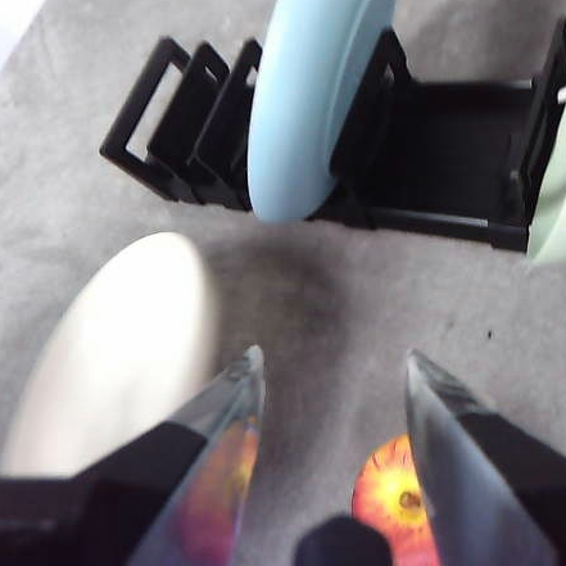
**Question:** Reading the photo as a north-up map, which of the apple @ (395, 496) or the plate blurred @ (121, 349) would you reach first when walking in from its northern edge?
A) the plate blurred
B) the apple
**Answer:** A

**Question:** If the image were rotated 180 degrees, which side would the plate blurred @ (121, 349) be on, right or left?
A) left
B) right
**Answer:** B

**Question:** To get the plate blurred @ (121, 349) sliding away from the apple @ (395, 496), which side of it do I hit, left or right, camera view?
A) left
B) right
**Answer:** B

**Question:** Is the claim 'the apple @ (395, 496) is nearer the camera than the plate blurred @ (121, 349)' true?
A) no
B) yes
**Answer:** B

